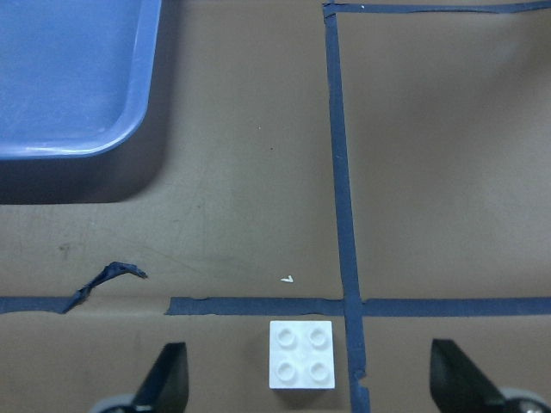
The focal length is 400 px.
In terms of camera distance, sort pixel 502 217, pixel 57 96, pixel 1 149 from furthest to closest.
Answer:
pixel 57 96, pixel 502 217, pixel 1 149

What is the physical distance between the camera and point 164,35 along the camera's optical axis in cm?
31.2

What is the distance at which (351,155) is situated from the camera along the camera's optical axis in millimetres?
269

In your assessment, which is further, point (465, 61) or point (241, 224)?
point (465, 61)

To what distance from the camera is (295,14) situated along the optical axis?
1.062 feet

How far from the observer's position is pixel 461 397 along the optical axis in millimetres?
121

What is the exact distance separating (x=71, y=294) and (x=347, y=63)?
0.802 ft

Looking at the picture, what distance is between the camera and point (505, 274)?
0.23 m

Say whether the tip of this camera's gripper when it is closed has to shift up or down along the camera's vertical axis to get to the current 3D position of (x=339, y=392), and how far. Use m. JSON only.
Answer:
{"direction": "down", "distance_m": 0.039}

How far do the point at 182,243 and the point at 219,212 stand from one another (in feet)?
0.09

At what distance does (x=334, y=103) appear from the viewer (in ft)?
0.94

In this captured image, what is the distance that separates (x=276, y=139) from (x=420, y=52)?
0.14 metres

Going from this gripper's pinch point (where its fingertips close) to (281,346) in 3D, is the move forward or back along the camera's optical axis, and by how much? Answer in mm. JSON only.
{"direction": "forward", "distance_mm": 39}

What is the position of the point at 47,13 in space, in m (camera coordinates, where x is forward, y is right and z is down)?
(0.322, -0.186, -0.157)

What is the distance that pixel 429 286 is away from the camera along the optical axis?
23.2cm

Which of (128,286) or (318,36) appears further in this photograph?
(318,36)

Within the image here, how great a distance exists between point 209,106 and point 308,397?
0.20 meters

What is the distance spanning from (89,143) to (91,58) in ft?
0.35

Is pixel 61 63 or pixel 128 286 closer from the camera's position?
pixel 128 286

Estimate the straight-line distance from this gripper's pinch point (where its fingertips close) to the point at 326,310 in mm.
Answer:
67

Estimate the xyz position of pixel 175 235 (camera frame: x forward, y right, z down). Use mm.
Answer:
(244, -62, 18)

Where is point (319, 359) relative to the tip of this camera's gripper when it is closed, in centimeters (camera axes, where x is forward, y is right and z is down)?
(3.6, 0.9, 1.7)

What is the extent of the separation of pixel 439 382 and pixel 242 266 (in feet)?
0.42

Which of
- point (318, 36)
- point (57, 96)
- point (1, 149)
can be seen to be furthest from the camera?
point (318, 36)

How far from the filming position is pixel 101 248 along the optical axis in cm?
24.0

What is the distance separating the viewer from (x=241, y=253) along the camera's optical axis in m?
0.24

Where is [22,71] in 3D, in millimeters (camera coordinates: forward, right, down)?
(295, -189, -100)
